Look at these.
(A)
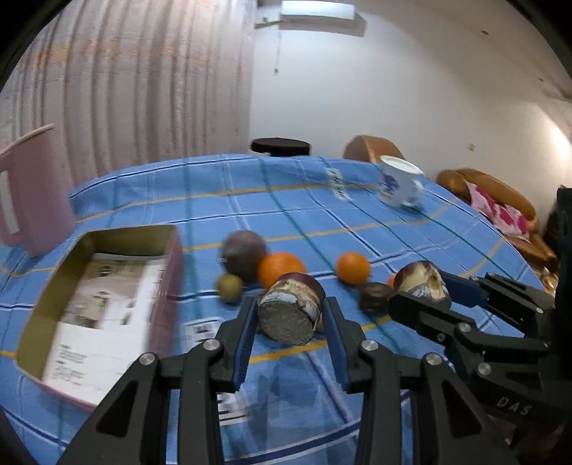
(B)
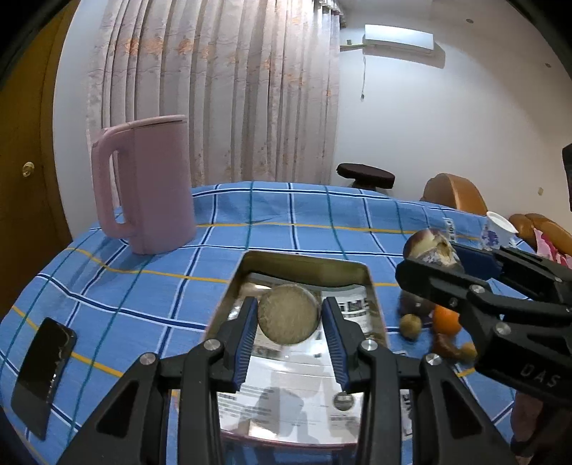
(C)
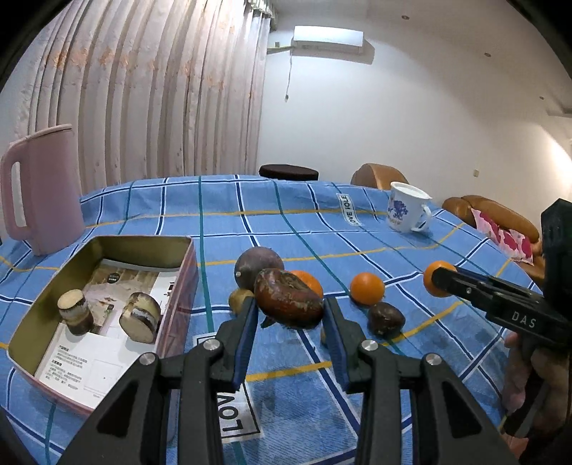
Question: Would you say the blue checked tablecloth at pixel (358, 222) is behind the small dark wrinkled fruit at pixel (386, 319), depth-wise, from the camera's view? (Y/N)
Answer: Y.

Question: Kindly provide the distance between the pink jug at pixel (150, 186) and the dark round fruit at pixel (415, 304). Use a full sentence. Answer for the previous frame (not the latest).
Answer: The estimated distance from the dark round fruit at pixel (415, 304) to the pink jug at pixel (150, 186) is 37.9 centimeters.

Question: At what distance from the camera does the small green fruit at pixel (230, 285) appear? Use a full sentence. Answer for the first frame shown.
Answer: Seen from the camera, the small green fruit at pixel (230, 285) lies at a depth of 19.2 centimeters.

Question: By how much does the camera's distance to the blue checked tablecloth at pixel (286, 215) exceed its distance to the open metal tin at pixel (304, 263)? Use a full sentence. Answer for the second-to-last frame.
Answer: The range offset of the blue checked tablecloth at pixel (286, 215) beyond the open metal tin at pixel (304, 263) is 16.1 centimeters.

